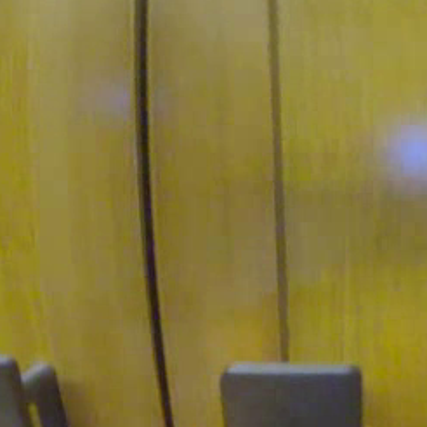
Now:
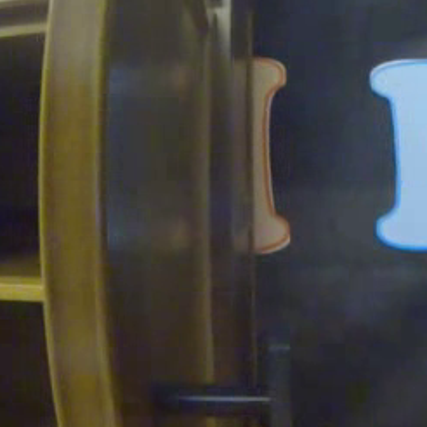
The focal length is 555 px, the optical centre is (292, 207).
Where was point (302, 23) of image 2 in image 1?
out of view
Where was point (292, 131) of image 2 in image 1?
out of view
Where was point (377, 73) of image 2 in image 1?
out of view
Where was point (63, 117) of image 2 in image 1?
moved
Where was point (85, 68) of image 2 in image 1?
moved
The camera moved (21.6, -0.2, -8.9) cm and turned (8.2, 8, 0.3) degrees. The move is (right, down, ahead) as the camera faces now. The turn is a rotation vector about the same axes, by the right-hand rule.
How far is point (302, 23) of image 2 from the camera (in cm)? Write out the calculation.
Same point in image 1: out of view, so can't triangulate
Estimated depth ≈ 81.1 cm
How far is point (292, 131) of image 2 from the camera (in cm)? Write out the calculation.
Same point in image 1: out of view, so can't triangulate
Estimated depth ≈ 80.7 cm
